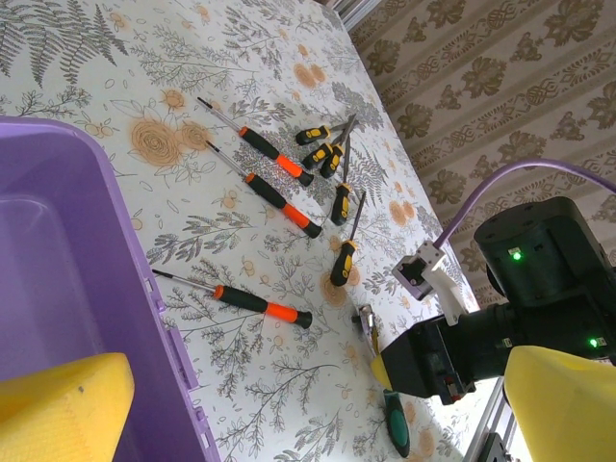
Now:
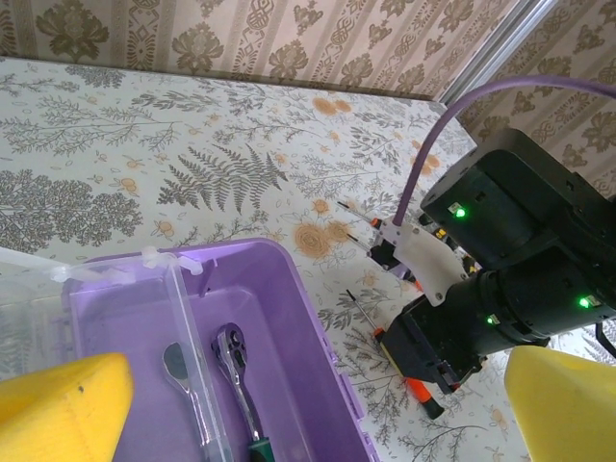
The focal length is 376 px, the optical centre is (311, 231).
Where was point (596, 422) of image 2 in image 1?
on the gripper
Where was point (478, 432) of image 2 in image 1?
[331, 371]
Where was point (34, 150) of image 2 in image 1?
out of view
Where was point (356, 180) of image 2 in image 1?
[226, 76]
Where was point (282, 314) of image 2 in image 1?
[92, 240]
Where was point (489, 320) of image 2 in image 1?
moved
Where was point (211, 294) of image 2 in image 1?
out of view
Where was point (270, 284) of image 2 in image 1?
[76, 195]
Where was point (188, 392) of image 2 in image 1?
out of view
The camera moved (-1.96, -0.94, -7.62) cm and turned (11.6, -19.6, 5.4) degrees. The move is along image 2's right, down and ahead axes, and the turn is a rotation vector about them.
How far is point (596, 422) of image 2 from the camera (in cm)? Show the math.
Match in image 1: it moves with the camera, so can't triangulate
Depth by eye: about 6.5 cm
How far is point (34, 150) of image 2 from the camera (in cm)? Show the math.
Match in image 1: out of view, so can't triangulate
Depth by eye: about 33.8 cm
